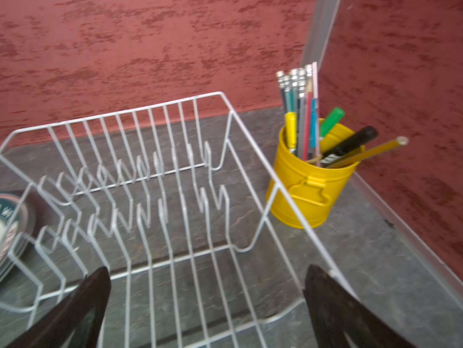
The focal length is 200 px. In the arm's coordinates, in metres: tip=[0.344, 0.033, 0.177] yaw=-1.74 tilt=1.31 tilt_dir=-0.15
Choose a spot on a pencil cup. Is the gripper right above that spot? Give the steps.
Pencil cup: at (314, 184)
Going straight down, the gripper lands at: (216, 346)
Error right in the image ≈ 0.118 m
Error up in the image ≈ 0.110 m
Image right, in the arm's axes = (cos(yaw), sin(yaw)) = (cos(-1.74), sin(-1.74)) = (-0.168, -0.986)
Image up, in the arm's axes = (-sin(yaw), cos(yaw)) = (0.986, -0.168)
Move = error right × image right + error up × image up = 0.118 × (-0.168, -0.986) + 0.110 × (0.986, -0.168) = (0.089, -0.135) m
Goal = tip + move = (0.344, 0.033) + (0.089, -0.135) = (0.433, -0.102) m
Length of the move = √(0.089² + (-0.135)²) = 0.162 m
Lined up (within 0.02 m)? 0.162 ≥ 0.02, so no
